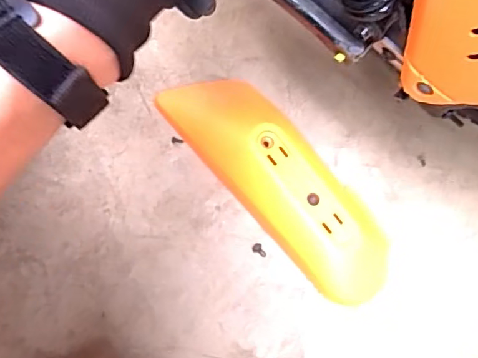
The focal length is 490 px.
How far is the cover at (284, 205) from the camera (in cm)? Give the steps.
Edges: (192, 84), (378, 290)
True size ≈ 31.4 cm
Apparent size = √((378 − 192)² + (290 − 84)²) = 278 px
Depth = focal length × true size / apparent size = 490 × 31.4 / 278 = 55.3 cm
